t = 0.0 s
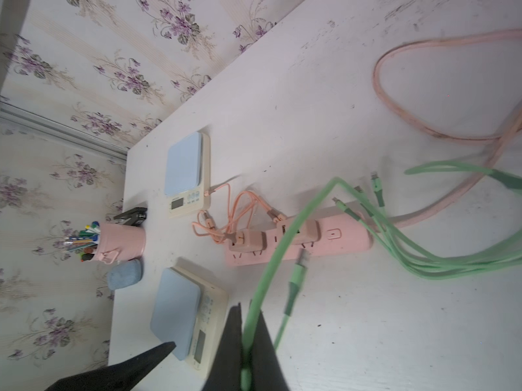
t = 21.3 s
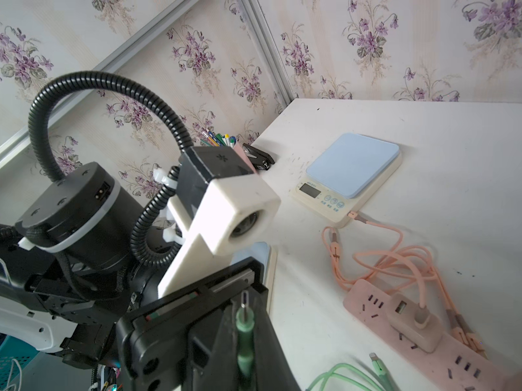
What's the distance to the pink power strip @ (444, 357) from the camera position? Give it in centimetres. 23.2
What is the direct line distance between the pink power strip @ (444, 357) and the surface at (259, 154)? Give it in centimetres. 49.2
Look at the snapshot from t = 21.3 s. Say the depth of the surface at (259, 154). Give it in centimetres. 60.8
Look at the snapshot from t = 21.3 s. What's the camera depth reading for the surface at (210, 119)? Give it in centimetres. 69.8
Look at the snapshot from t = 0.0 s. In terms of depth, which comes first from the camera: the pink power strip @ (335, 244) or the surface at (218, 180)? pink power strip @ (335, 244)
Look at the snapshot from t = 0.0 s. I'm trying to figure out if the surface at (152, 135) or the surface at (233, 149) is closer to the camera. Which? surface at (233, 149)
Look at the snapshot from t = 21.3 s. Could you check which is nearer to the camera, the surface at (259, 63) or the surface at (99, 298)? surface at (99, 298)
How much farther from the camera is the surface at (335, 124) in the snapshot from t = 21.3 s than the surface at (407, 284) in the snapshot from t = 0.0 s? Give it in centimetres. 31.9
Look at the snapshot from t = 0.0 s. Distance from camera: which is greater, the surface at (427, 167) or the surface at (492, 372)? surface at (427, 167)
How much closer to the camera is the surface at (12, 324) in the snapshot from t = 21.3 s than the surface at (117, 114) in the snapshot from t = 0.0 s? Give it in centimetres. 39.4
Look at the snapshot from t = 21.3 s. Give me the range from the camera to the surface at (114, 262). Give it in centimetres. 14.9
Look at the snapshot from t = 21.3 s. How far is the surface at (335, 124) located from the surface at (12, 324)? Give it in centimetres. 69.1
